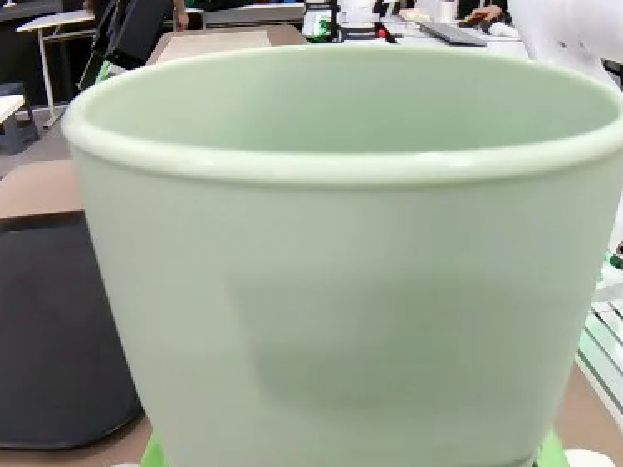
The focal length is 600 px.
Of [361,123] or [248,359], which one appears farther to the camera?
[361,123]

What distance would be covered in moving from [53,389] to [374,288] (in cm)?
39.6

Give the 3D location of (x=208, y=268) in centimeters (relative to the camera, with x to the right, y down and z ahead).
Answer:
(-1.1, 0.4, 6.2)

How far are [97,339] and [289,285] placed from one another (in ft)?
1.388

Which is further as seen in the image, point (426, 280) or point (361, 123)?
point (361, 123)

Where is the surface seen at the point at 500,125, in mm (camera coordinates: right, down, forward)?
(36, -21, 111)

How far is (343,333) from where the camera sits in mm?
63

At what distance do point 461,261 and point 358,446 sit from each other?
0.028m

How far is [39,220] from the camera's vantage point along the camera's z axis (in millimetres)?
625

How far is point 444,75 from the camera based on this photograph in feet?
0.384

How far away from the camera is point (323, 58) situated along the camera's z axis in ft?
0.399

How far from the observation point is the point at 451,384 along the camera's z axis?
6.8cm

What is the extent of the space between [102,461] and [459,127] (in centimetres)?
31.6

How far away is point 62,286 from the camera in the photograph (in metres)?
0.513

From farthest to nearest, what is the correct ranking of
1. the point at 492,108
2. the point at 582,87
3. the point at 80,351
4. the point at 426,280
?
the point at 80,351 → the point at 492,108 → the point at 582,87 → the point at 426,280

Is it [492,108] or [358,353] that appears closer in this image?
[358,353]

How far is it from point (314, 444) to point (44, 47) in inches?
179.17

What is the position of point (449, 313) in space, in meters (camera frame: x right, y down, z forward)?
(0.015, 0.008, 0.062)

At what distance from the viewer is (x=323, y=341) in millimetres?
63

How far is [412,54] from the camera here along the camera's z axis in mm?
118

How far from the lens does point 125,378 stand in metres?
0.404

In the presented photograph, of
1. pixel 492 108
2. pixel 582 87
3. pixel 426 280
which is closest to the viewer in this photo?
pixel 426 280

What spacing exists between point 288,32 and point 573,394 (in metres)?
2.528
